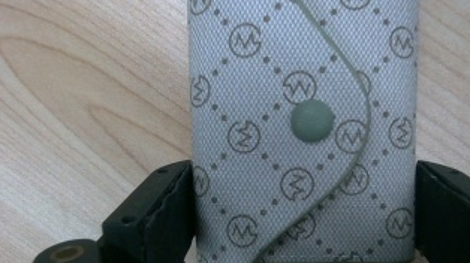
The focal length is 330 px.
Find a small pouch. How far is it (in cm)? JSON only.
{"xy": [303, 45], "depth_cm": 7.1}
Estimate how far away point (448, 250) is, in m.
0.074
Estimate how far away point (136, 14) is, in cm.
10.7
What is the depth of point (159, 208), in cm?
6.9
